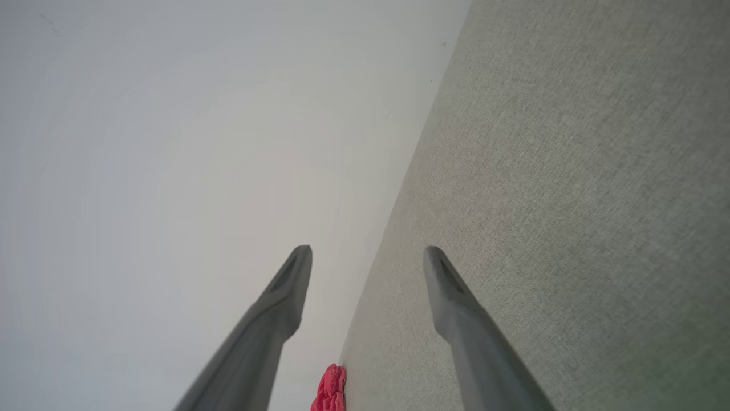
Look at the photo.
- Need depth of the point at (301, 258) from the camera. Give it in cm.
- 9.8cm
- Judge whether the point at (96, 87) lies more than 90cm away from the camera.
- no
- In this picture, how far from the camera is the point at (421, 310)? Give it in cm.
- 26.4cm
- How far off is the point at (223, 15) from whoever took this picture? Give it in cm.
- 46.1cm
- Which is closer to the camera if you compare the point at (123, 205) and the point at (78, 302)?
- the point at (123, 205)
